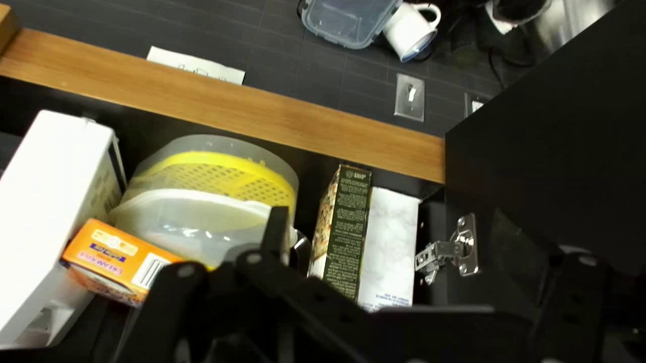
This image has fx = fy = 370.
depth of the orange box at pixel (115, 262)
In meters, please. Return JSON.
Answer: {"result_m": 0.327}
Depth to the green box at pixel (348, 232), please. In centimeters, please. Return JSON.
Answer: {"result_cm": 36.2}
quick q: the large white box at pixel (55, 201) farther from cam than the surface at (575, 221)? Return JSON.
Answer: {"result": true}
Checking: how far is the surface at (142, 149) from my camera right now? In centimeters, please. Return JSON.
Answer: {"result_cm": 41.0}
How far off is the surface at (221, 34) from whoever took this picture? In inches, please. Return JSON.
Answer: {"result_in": 29.8}
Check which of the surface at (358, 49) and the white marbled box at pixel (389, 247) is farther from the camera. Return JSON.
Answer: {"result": "surface at (358, 49)"}
